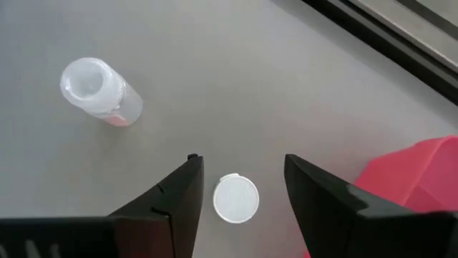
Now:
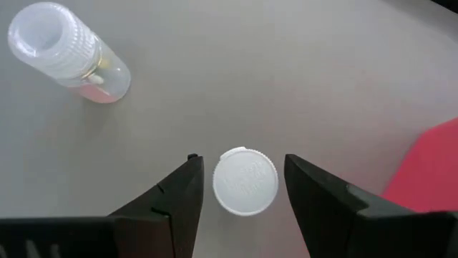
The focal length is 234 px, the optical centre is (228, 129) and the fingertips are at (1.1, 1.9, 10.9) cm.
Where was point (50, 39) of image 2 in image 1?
[91, 86]
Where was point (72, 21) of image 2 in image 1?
[109, 73]
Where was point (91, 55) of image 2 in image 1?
[120, 96]
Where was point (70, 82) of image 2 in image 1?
[101, 115]
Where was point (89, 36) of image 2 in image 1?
[120, 82]
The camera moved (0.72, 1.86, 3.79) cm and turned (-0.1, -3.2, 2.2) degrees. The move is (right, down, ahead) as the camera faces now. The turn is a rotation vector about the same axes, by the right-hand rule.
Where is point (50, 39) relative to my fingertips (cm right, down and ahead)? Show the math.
Same point in image 1: (91, 86)
Lens distortion: small
Corrected for the turn = (91, 86) rotated by (0.1, 3.2, -2.2) degrees = (106, 92)
Disparity in x = 106 - 50 = 56 px
Pixels from centre = 106 - 228 = -122 px
Depth = (focal length * move right - pixels from centre * move ahead) / disparity = (234 * 0.72 - (-122) * 3.79) / 56 = (168.48 - (-462.38)) / 56 = 630.86 / 56 = 11.3 cm
Right of the camera = (x - centre x) * depth / focal length = (50 - 228) * 11.3 / 234 = -8.6 cm
Down from the camera = (y - centre y) * depth / focal length = (39 - 129) * 11.3 / 234 = -4.3 cm
Offset = (right, down, depth) - fingertips = (-8.6, -4.3, 11.3) - (1.1, 1.9, 10.9) = (-9.7, -6.2, 0.4) cm
If I closed now, would that point be between the fingertips? no
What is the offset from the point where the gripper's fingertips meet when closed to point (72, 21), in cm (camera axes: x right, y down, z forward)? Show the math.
Same point in image 1: (109, 73)
Lens distortion: small
Corrected for the turn = (109, 73) rotated by (0.1, 3.2, -2.2) degrees = (123, 78)
Disparity in y = 78 - 21 = 57 px
Pixels from centre = 78 - 129 = -51 px
Depth = (focal length * move down - pixels from centre * move ahead) / disparity = (234 * 1.86 - (-51) * 3.79) / 57 = (435.24 - (-193.29)) / 57 = 628.53 / 57 = 11.0 cm
Right of the camera = (x - centre x) * depth / focal length = (72 - 228) * 11.0 / 234 = -7.3 cm
Down from the camera = (y - centre y) * depth / focal length = (21 - 129) * 11.0 / 234 = -5.1 cm
Offset = (right, down, depth) - fingertips = (-7.3, -5.1, 11.0) - (1.1, 1.9, 10.9) = (-8.4, -7.0, 0.1) cm
If I closed now, would that point be between the fingertips? no
